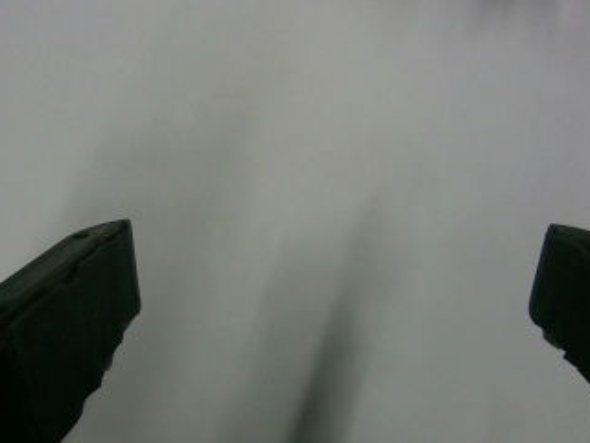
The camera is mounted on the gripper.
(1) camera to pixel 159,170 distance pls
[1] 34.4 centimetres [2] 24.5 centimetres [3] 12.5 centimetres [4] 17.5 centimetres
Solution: 4
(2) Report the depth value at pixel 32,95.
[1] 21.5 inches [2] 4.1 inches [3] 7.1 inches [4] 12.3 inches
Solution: 3
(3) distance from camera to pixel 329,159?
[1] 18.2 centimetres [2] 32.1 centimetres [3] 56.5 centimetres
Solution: 1
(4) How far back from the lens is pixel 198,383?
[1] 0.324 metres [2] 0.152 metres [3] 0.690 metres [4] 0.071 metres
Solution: 2
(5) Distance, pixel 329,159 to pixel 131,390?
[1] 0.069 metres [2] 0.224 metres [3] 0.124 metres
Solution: 3
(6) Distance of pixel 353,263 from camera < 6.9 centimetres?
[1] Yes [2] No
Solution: 2
